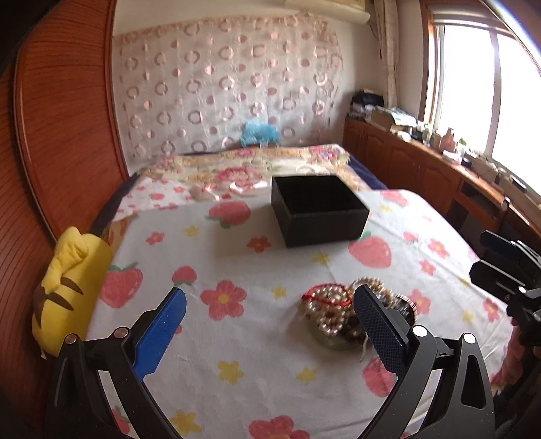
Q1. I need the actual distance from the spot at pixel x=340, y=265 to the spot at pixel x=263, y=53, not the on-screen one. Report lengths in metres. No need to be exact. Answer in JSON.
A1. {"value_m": 2.06}

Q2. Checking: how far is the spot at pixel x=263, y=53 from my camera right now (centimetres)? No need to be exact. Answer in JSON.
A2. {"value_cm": 142}

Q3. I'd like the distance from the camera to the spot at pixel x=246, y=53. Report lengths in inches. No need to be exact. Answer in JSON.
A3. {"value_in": 55}

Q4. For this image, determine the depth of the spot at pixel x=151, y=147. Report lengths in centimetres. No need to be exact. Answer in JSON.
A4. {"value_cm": 175}

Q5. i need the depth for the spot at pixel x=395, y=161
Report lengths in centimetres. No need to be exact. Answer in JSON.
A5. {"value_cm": 142}

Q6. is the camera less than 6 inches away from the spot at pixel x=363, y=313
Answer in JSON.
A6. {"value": true}

